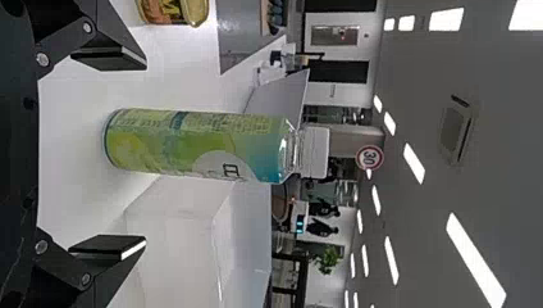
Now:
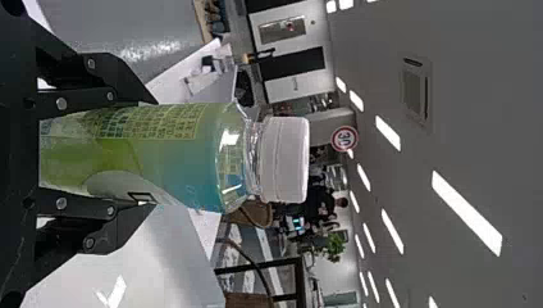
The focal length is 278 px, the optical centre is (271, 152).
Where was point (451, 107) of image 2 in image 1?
[487, 155]
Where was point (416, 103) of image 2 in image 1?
[452, 142]
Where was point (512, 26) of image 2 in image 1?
out of view
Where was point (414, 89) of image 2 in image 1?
[453, 127]
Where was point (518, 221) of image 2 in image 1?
[527, 285]
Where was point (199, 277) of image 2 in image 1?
[257, 244]
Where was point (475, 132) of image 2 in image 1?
[506, 186]
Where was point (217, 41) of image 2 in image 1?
[283, 38]
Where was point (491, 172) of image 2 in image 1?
[511, 230]
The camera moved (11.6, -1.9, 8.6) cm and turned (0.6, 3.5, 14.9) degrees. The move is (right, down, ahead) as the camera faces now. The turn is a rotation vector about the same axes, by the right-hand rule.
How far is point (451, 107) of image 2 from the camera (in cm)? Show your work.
In image 1: (487, 155)
Lens distortion: small
With the camera's turn undone = (487, 155) rotated by (-0.6, -3.5, -14.9) degrees = (455, 107)
Disparity in x = 455 - 451 = 4 px, too small to triangulate
Depth ≈ 310.1 cm
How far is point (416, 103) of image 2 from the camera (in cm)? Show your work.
In image 1: (452, 142)
Lens distortion: small
With the camera's turn undone = (452, 142) rotated by (-0.6, -3.5, -14.9) degrees = (421, 103)
Disparity in x = 421 - 416 = 5 px, too small to triangulate
Depth ≈ 390.7 cm
